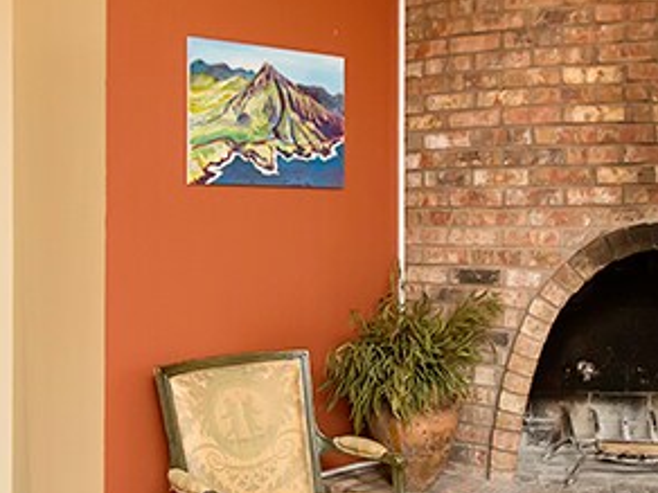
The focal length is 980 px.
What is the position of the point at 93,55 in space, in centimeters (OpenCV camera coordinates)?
(-76, -62, 328)

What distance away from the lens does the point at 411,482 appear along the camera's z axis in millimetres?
3586

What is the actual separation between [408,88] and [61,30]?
135cm

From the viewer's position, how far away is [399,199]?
159 inches

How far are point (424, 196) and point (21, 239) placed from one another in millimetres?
1557

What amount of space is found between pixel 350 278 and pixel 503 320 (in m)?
0.62

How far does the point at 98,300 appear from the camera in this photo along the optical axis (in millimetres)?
3242

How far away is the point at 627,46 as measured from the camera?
11.7 feet

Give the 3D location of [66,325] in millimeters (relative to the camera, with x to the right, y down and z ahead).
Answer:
(-900, 273, 3438)

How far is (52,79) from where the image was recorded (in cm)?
353

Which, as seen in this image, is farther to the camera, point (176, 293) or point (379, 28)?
point (379, 28)

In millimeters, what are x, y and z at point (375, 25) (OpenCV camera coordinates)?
(187, -880, 3950)

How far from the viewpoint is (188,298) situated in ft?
11.2

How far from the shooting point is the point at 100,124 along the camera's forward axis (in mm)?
3244

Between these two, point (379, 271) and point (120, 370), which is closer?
point (120, 370)

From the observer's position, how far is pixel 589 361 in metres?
4.00

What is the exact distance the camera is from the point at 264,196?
142 inches

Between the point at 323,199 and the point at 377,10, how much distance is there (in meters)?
0.81

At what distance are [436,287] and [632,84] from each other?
3.53ft

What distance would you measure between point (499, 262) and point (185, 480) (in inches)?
58.0
